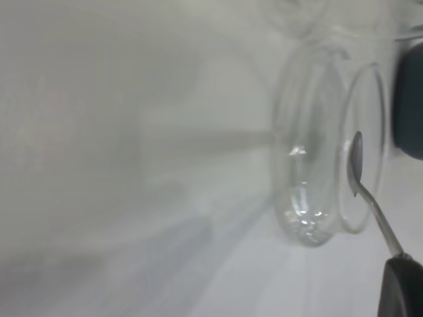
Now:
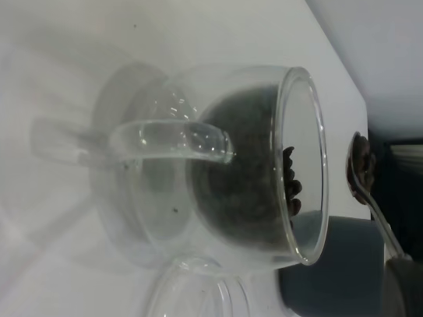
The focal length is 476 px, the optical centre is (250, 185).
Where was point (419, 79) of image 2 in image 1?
out of view
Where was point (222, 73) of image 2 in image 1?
out of view
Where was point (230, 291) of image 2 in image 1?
[350, 110]
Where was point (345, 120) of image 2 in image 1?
out of view
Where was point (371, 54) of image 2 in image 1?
out of view
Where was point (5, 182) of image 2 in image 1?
out of view
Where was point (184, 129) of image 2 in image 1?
out of view
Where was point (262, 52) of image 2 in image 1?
out of view
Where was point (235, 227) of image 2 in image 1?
out of view
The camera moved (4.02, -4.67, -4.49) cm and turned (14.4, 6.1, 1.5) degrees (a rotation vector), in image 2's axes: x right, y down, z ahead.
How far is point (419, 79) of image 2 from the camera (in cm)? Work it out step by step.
Match in image 1: out of view, so can't triangulate
Depth by eye ≈ 81.7 cm
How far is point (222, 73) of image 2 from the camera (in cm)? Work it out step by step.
Match in image 1: out of view, so can't triangulate
Depth by eye ≈ 32.3 cm
